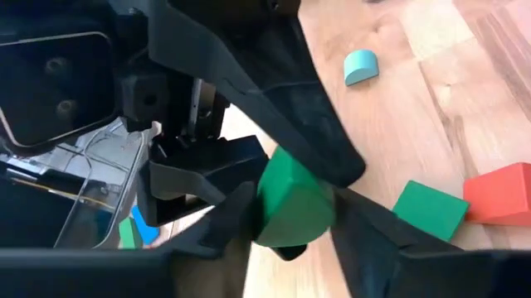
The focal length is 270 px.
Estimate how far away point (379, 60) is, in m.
0.290
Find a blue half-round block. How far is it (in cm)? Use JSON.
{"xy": [360, 60], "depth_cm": 28.2}
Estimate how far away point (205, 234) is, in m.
0.064
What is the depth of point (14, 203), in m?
1.566
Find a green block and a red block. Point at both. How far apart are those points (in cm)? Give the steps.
Green block: pixel (428, 208), depth ≈ 17.3 cm
Red block: pixel (496, 191), depth ≈ 15.5 cm
Offset in the image plane ≈ 3.2 cm
Depth offset = 17.3 − 15.5 = 1.8 cm
Straight-line distance = √(offset in the image plane² + depth offset²) = √(3.2² + 1.8²) = 3.7 cm
